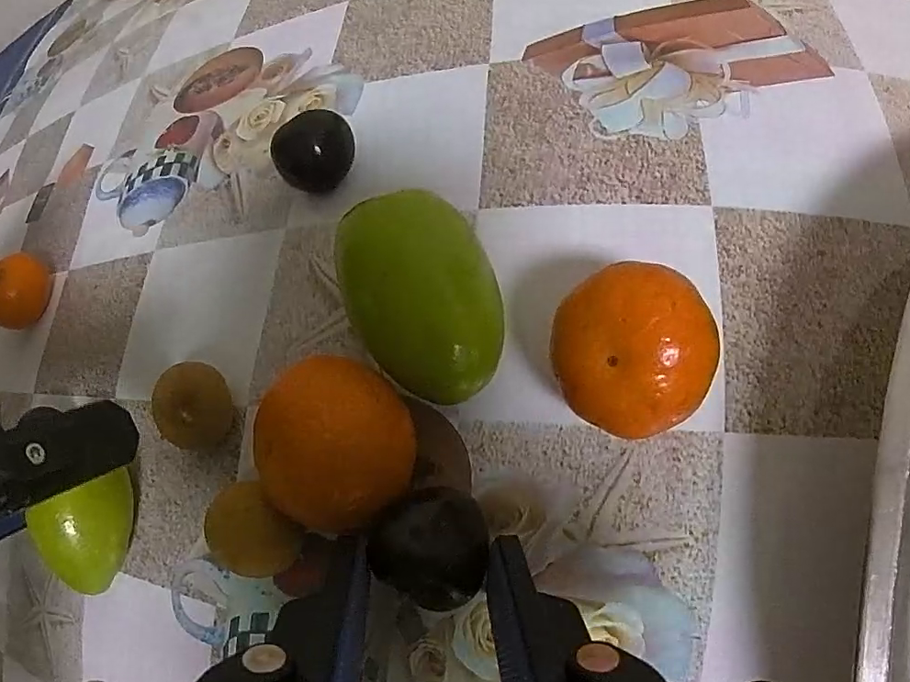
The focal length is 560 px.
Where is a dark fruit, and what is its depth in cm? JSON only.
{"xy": [426, 542], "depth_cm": 11.5}
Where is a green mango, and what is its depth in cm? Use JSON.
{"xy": [421, 293], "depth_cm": 11.8}
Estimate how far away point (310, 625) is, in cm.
8.7
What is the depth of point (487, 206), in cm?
15.3
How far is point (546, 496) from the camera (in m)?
0.13
